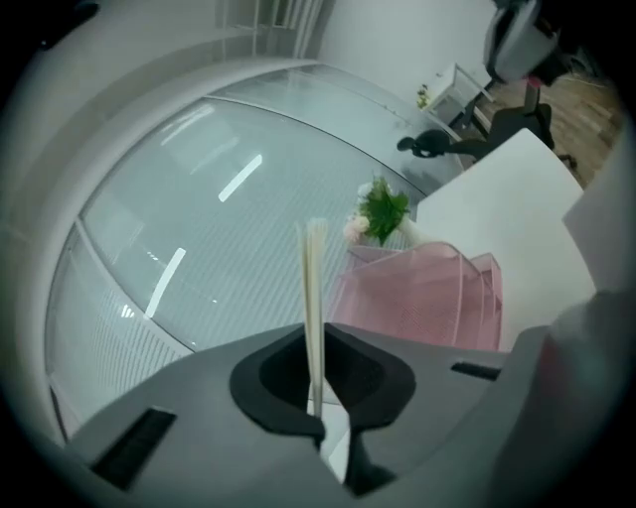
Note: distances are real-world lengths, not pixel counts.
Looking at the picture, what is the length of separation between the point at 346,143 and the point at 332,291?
2.534ft

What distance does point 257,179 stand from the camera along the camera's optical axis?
1.666ft

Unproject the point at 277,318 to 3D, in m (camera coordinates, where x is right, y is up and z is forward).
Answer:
(-0.109, -0.188, 0.395)

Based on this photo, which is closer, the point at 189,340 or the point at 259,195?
the point at 189,340

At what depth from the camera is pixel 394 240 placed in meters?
0.48

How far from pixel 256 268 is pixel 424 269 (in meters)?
0.41

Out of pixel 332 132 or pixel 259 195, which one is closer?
pixel 259 195

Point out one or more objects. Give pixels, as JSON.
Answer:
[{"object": "organizer", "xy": [428, 299]}, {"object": "notebook", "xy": [313, 299]}]

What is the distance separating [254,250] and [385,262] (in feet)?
1.17

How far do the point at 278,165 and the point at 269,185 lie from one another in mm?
115

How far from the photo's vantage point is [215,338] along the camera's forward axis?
0.34m

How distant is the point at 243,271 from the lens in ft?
1.34

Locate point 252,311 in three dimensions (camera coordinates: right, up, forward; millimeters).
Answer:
(-178, -164, 385)

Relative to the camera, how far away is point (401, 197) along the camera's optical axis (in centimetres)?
37.0

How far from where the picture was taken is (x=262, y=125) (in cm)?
61.3

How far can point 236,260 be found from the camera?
0.41m

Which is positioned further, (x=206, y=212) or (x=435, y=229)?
(x=435, y=229)

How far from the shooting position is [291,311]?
0.41 metres
